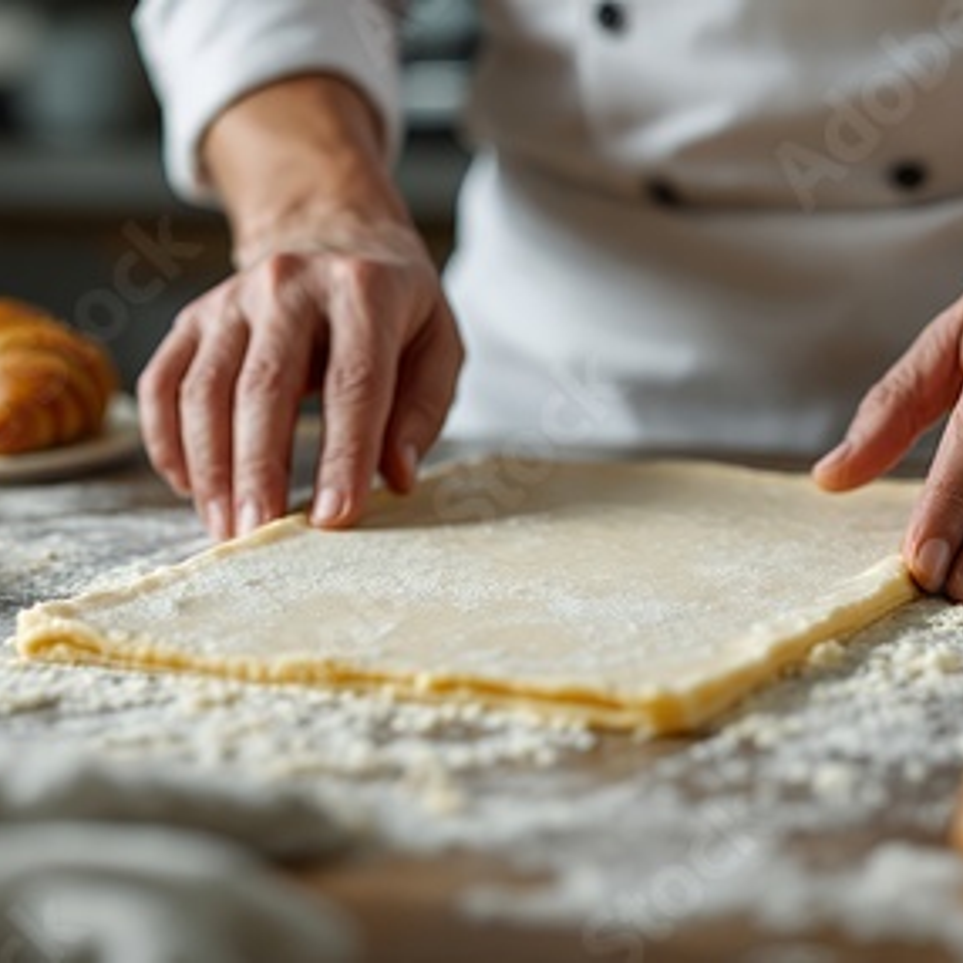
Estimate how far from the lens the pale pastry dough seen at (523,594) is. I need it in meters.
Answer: The depth is 1.204m.
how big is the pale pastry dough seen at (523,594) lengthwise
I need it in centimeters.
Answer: I'd put the pale pastry dough seen at (523,594) at 34.0cm.
